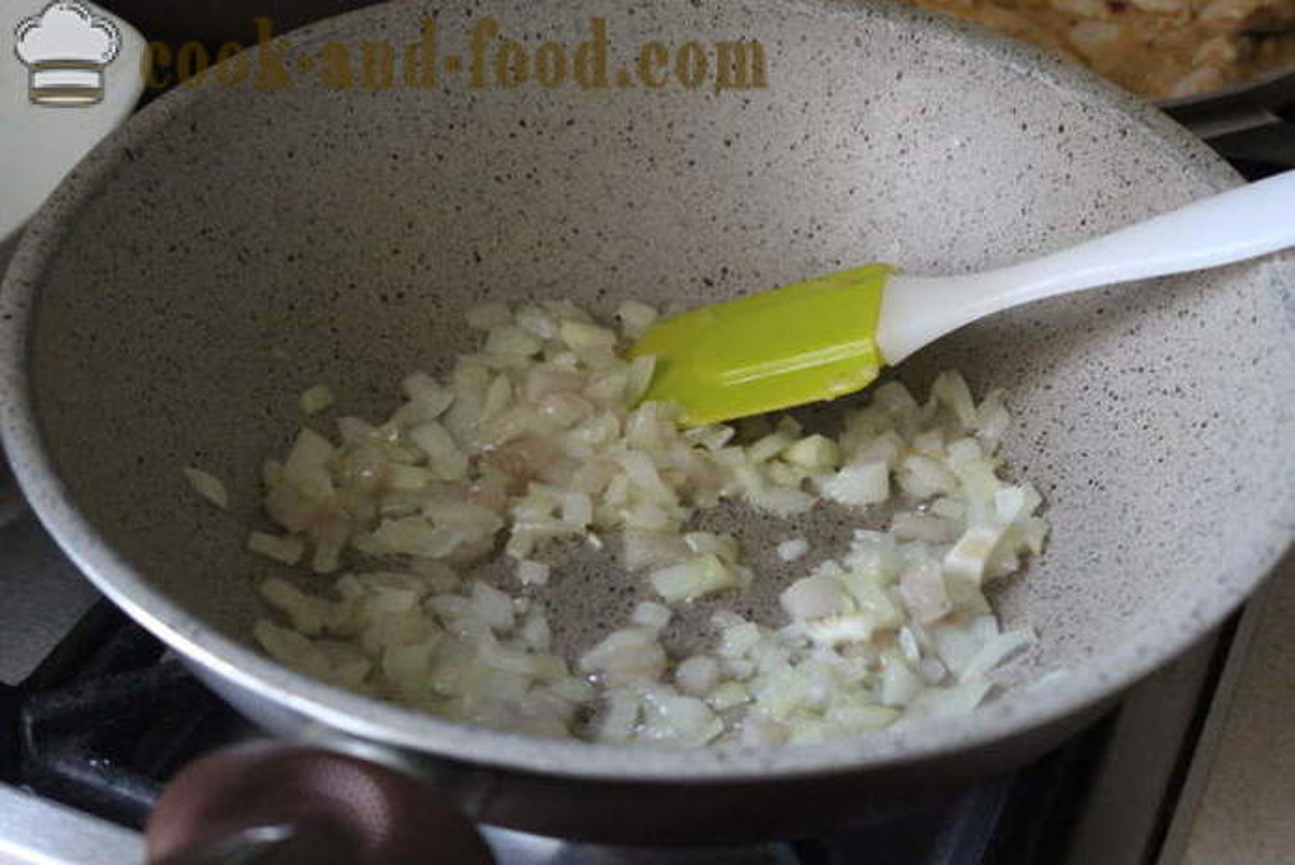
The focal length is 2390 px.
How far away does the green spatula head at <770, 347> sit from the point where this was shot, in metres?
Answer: 0.546m
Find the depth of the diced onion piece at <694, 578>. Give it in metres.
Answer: 0.526m
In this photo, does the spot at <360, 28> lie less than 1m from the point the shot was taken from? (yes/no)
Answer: yes
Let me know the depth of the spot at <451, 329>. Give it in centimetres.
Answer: 57.6cm
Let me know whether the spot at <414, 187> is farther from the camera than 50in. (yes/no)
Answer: no
